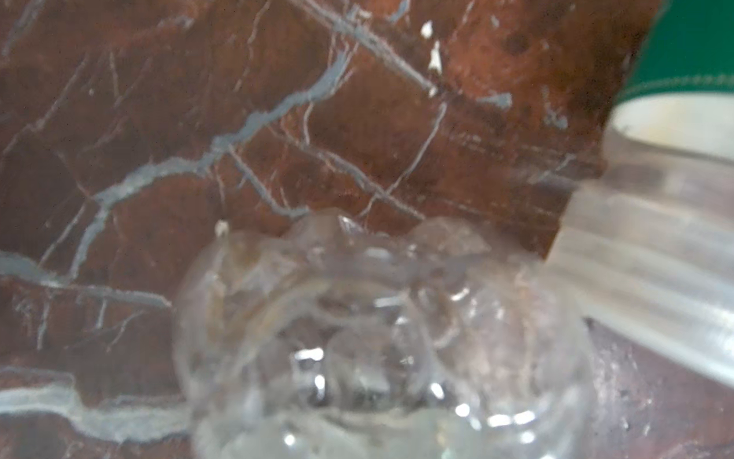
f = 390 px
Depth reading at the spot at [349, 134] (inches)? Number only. 3.5
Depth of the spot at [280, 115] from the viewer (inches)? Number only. 3.4
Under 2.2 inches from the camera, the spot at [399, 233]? Nope.
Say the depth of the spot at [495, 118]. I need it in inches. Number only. 3.5
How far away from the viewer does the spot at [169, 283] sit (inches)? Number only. 3.5
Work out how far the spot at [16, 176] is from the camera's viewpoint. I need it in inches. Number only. 3.4
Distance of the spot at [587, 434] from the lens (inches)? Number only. 3.9
